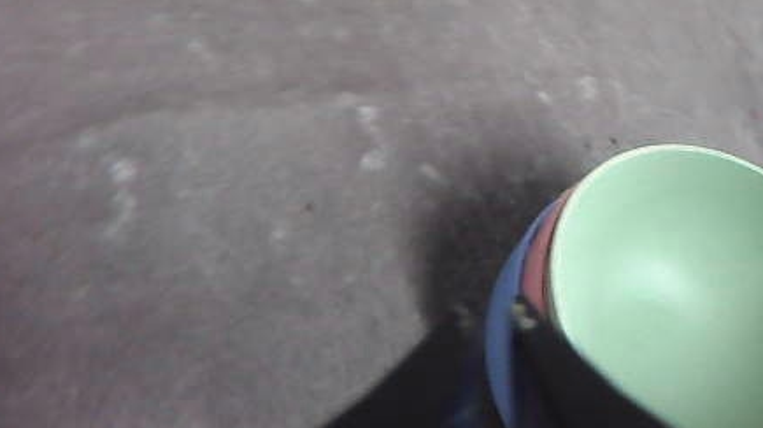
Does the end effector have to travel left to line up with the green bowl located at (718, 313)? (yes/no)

no

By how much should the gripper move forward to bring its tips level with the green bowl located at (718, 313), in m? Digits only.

0.230

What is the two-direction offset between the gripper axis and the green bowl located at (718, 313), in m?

right 0.110 / down 0.137

